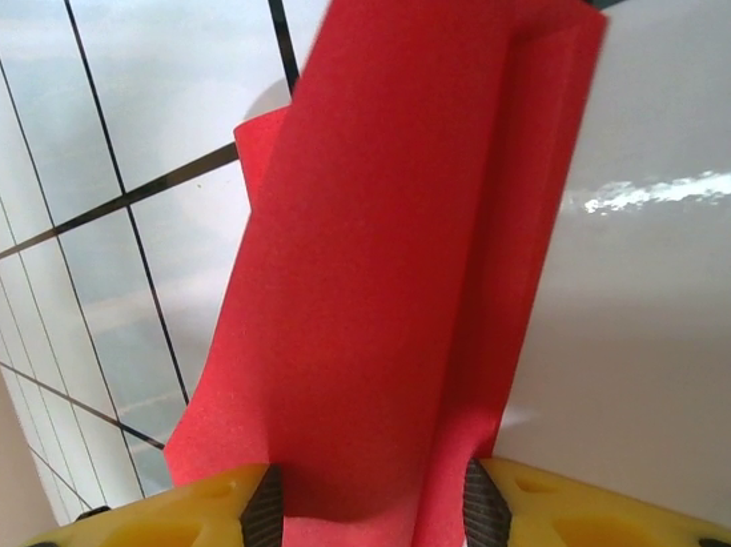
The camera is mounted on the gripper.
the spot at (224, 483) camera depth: 8 cm.
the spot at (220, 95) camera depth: 12 cm.
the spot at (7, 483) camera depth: 59 cm.
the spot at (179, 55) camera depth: 13 cm.
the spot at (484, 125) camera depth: 7 cm.
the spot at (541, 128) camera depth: 7 cm.
